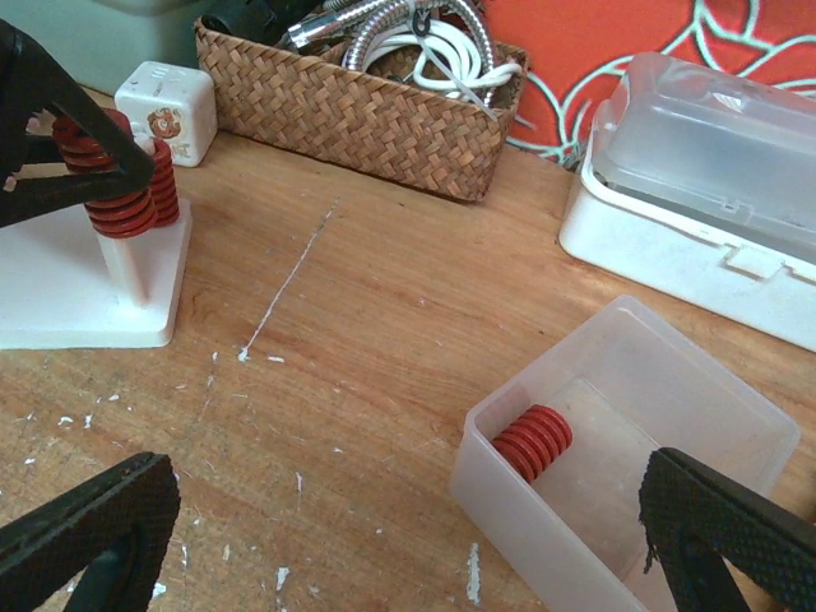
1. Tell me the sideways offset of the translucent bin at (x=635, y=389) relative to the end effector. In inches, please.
right 5.4 in
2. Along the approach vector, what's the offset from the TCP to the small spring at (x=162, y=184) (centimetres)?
23.6 cm
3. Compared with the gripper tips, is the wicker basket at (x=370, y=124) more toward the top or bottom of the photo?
top
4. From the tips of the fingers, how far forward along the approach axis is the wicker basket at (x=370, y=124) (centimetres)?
34.3 cm
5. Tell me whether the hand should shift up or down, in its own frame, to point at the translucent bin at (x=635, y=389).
down
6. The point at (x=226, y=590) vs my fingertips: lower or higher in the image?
lower
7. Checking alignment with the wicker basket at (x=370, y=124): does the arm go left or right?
left
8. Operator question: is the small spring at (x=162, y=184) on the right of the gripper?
no
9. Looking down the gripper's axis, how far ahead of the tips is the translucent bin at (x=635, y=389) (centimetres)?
17.5 cm
